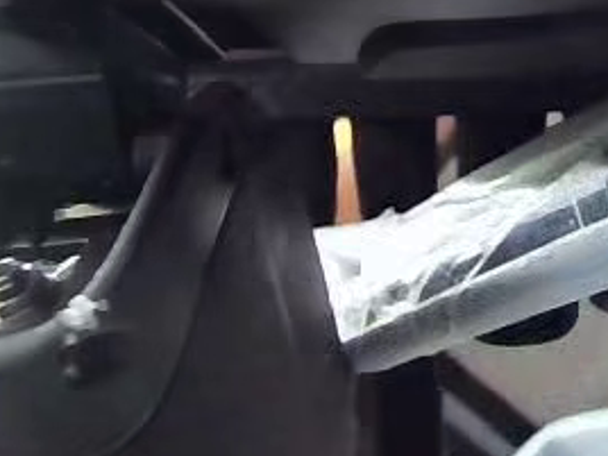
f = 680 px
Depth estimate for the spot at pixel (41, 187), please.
6.7 cm

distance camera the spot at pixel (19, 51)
6.5 cm

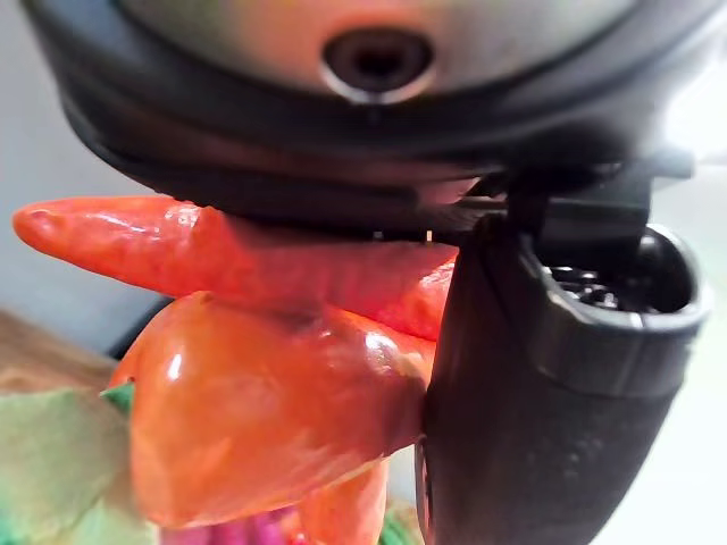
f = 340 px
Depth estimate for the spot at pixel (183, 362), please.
6.8 cm

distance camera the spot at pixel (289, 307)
8.2 cm

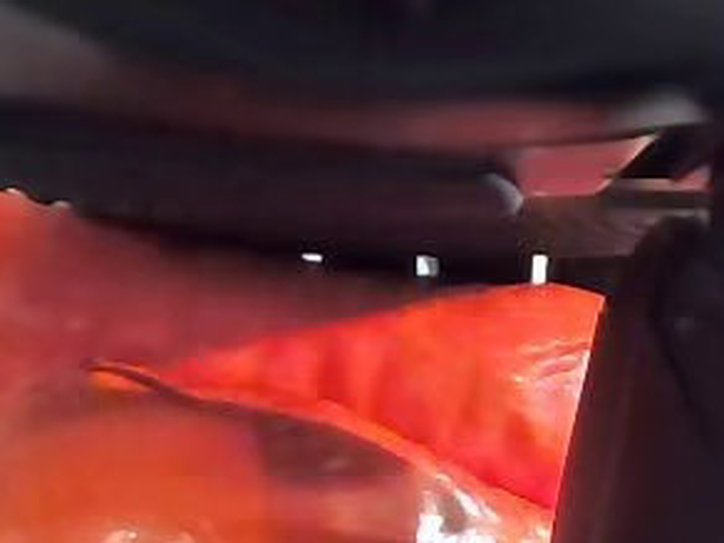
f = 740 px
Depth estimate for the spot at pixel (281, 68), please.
5.3 cm

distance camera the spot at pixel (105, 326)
8.9 cm

